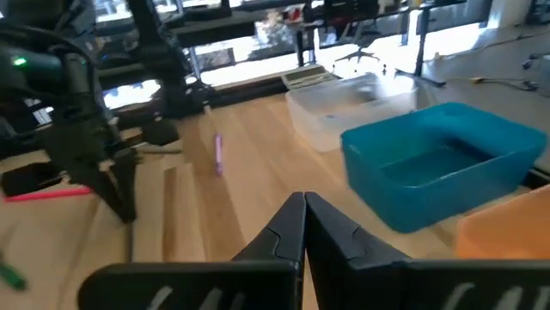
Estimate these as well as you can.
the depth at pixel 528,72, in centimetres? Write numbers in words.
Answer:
two hundred eighty-one centimetres
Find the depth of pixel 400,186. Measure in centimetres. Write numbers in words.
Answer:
twenty-four centimetres
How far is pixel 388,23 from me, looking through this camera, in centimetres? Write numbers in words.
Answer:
three hundred forty-three centimetres
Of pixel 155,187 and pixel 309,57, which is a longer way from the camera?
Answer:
pixel 309,57
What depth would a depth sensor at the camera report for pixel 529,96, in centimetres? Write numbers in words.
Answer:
two hundred thirty-seven centimetres
